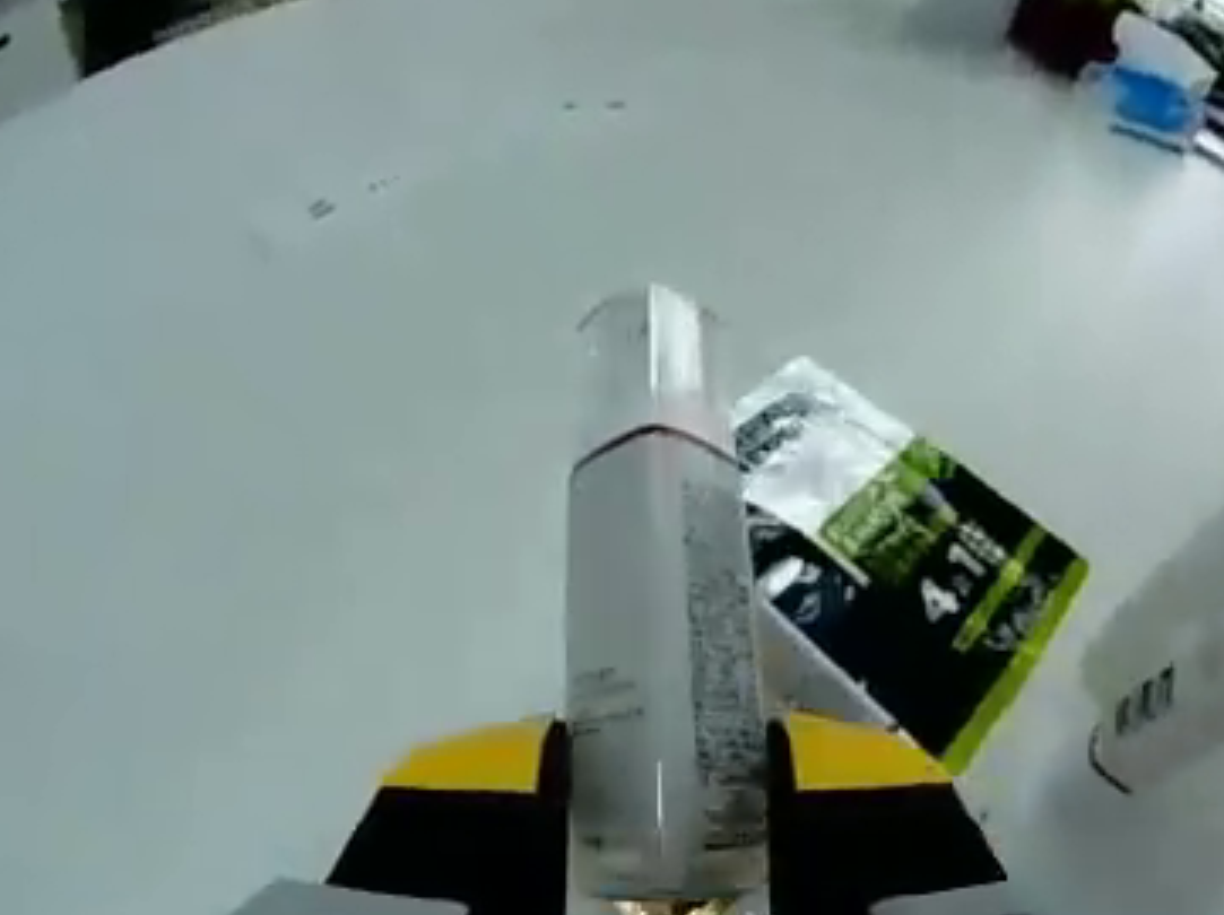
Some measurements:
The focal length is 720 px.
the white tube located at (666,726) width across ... 0.033 m.
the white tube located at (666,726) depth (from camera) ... 0.105 m.
